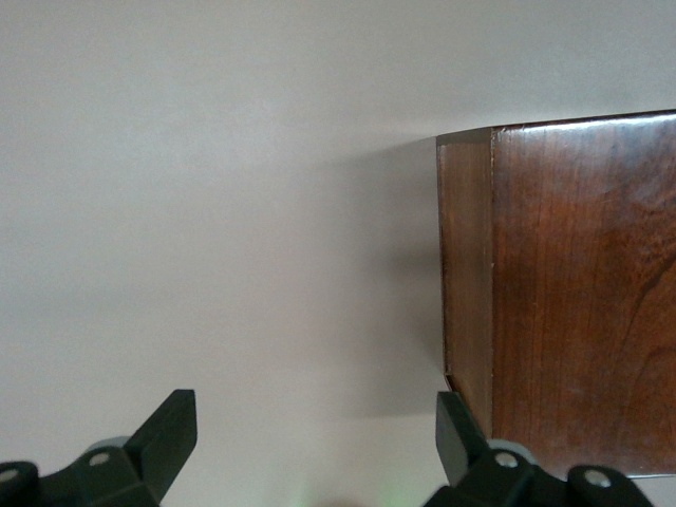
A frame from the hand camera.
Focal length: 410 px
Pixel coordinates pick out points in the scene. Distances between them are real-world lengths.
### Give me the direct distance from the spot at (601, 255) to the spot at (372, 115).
31.1 cm.

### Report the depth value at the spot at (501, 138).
32.4 cm.

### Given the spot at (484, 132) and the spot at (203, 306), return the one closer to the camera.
The spot at (484, 132).

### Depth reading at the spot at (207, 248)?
57.0 cm.

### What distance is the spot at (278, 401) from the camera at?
62.8 cm.

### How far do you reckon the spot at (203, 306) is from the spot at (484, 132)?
44.1 cm.

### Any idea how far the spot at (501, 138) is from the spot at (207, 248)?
40.6 cm.

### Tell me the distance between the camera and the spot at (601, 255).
34.4 cm.

